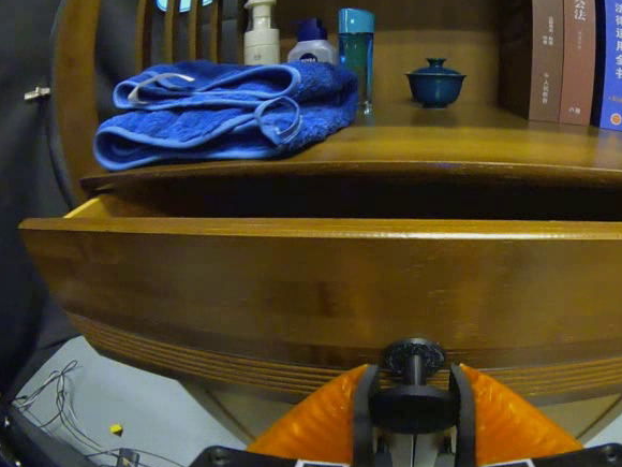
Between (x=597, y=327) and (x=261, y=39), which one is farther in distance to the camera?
(x=261, y=39)

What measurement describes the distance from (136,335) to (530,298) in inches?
8.49

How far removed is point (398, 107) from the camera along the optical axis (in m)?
0.384

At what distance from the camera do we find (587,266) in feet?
0.332

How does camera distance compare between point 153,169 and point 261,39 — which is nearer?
point 153,169

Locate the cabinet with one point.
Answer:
[83,49]

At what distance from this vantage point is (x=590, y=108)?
254mm

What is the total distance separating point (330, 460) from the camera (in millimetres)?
76

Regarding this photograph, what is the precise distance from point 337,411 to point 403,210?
122mm

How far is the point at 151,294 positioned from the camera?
0.548ft

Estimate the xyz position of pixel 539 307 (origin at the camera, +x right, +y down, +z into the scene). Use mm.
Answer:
(88, 35, 114)

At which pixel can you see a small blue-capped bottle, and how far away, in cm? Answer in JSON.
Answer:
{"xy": [311, 42], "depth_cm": 35.6}

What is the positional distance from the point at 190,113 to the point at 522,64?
1.080 ft

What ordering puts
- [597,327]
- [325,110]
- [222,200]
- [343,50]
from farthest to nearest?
[343,50] > [325,110] > [222,200] > [597,327]

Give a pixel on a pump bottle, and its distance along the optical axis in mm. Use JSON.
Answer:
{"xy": [261, 34], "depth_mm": 352}

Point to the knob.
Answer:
(412, 377)

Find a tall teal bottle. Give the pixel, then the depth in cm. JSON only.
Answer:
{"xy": [356, 55], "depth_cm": 33.1}

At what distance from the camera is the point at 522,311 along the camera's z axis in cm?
11.7

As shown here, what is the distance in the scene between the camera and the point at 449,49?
40.1cm

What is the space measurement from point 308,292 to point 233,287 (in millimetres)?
34

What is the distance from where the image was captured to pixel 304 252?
0.426 feet

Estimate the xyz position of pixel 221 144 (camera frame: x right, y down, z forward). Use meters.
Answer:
(-0.058, -0.061, 0.207)
